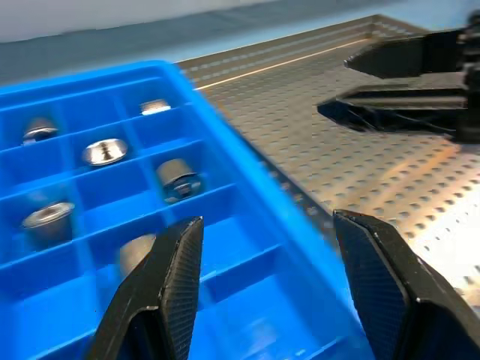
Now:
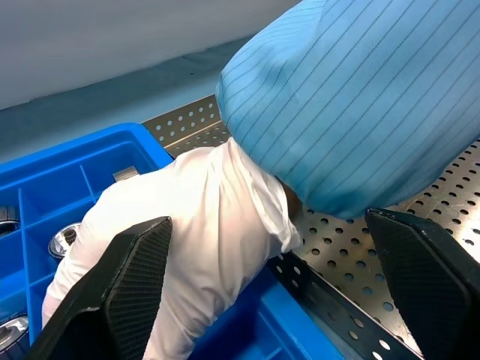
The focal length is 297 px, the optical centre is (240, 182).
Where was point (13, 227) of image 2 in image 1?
[49, 135]
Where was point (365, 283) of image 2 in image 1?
hidden
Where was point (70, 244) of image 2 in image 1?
[102, 154]
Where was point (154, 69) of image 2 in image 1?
[181, 20]
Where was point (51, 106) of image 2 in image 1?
[80, 40]
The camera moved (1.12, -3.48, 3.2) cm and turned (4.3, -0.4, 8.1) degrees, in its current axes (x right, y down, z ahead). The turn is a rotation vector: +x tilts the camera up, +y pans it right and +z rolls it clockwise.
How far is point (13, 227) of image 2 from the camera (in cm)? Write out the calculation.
In image 1: (49, 135)
Lens distortion: small
Corrected for the turn = (49, 135) rotated by (-4.3, 0.4, -8.1) degrees = (50, 185)
Shift in y = 185 - 227 = -42 px
Pixels from centre = 185 - 182 = 3 px
Depth = (focal length · move down - pixels from centre · move ahead) / shift = (297 · (-3.48) - 3 · 3.2) / (-42) = (-1033.56 - 9.6) / (-42) = -1043.16 / (-42) = 24.8 cm
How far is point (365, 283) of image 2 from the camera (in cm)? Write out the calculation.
In image 1: hidden, so can't triangulate
Estimated depth ≈ 21.0 cm
